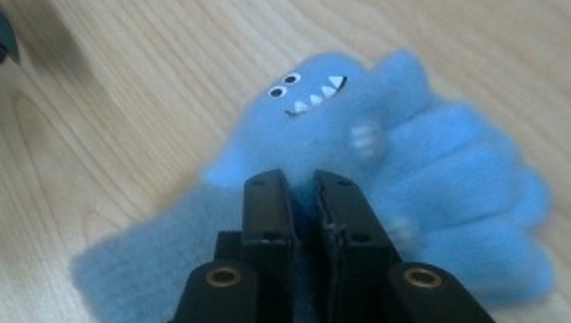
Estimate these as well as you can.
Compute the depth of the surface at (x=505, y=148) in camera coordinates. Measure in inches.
4.4 in
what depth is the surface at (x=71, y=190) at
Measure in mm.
144 mm
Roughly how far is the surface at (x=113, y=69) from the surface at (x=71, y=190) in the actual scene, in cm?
5.0 cm
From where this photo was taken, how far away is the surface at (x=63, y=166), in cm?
14.8 cm
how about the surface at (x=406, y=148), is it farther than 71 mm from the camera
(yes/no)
yes
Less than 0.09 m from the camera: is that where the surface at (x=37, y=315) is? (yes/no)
no
